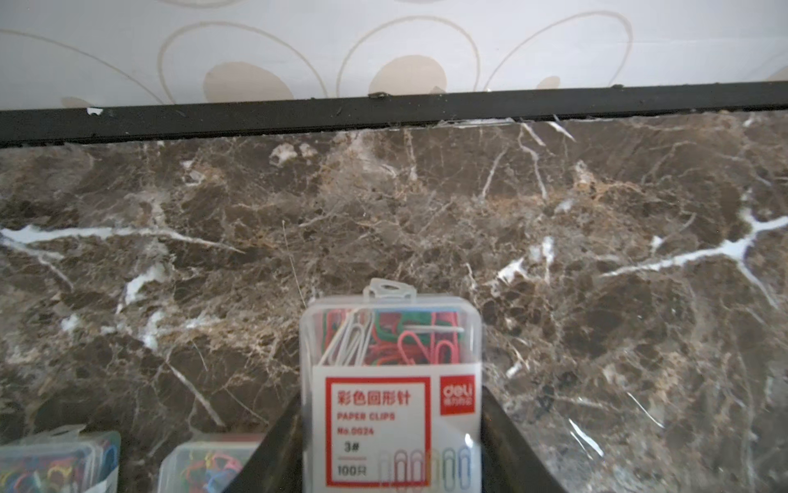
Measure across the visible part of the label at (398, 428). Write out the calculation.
Actual size ≈ 4.6 cm
Opposite edges: (312, 428), (479, 428)
Size in pixels = 479 - 312 = 167 px
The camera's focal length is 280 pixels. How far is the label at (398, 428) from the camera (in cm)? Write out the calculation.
Distance from the camera = focal length · actual size / size in pixels = 280 · 4.6 / 167 = 7.7 cm
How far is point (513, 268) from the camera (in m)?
0.173
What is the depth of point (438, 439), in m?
0.076
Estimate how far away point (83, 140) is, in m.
0.181
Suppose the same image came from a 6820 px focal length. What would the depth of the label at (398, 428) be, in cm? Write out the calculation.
Distance from the camera = focal length · actual size / size in pixels = 6820 · 4.6 / 167 = 187.9 cm
